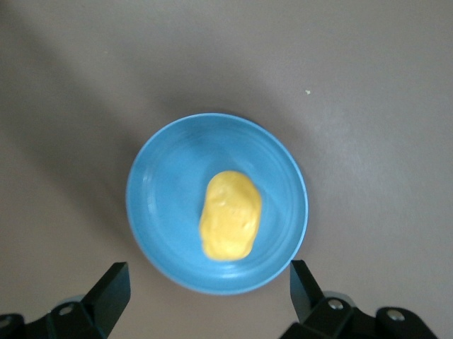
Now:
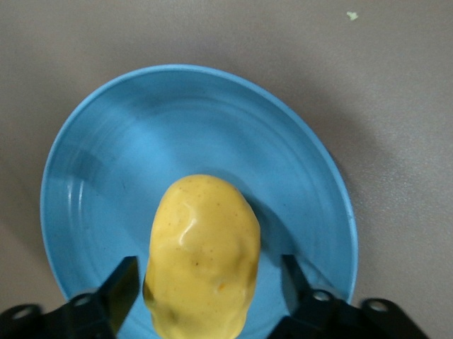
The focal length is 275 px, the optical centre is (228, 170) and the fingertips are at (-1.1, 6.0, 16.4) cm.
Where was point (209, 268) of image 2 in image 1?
[238, 215]
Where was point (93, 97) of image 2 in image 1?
[165, 128]
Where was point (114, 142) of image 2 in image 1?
[172, 151]
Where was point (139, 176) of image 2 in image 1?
[186, 172]
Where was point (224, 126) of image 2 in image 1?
[239, 144]
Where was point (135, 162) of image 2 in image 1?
[184, 163]
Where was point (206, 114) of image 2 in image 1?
[229, 138]
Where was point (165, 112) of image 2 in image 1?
[205, 136]
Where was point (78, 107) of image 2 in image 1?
[155, 134]
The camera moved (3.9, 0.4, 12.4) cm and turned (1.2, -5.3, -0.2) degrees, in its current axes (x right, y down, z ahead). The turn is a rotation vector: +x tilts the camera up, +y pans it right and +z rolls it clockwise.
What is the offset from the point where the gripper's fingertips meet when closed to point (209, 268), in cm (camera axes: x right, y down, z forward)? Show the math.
In image 1: (238, 215)
Lens distortion: small
Without the rotation = (238, 215) rotated by (-1.2, 5.3, 0.2) degrees = (264, 221)
Disparity in x = 264 - 209 = 55 px
Pixels from centre = 264 - 228 = 36 px
Depth = (focal length × move right - pixels from centre × move ahead) / disparity = (275 × 3.9 - 36 × 12.4) / 55 = (1072.5 - 446.4) / 55 = 626.1 / 55 = 11.4 cm
Right of the camera = (x - centre x) × depth / focal length = (209 - 228) × 11.4 / 275 = -0.8 cm
Down from the camera = (y - centre y) × depth / focal length = (268 - 170) × 11.4 / 275 = 4.1 cm
From the fingertips = (right, down, depth) - fingertips = (-0.8, 4.1, 11.4) - (-1.1, 6.0, 16.4) = (0.3, -1.9, -5.0) cm
Between the fingers? no
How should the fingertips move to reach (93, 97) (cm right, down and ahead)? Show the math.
In image 1: (165, 128)
Lens distortion: small
Without the rotation = (165, 128) rotated by (-1.2, 5.3, 0.2) degrees = (192, 134)
Disparity in x = 192 - 93 = 99 px
Pixels from centre = 192 - 228 = -36 px
Depth = (focal length × move right - pixels from centre × move ahead) / disparity = (275 × 3.9 - (-36) × 12.4) / 99 = (1072.5 - (-446.4)) / 99 = 1518.9 / 99 = 15.3 cm
Right of the camera = (x - centre x) × depth / focal length = (93 - 228) × 15.3 / 275 = -7.5 cm
Down from the camera = (y - centre y) × depth / focal length = (97 - 170) × 15.3 / 275 = -4.1 cm
From the fingertips = (right, down, depth) - fingertips = (-7.5, -4.1, 15.3) - (-1.1, 6.0, 16.4) = (-6.4, -10.1, -1.1) cm
Between the fingers? no
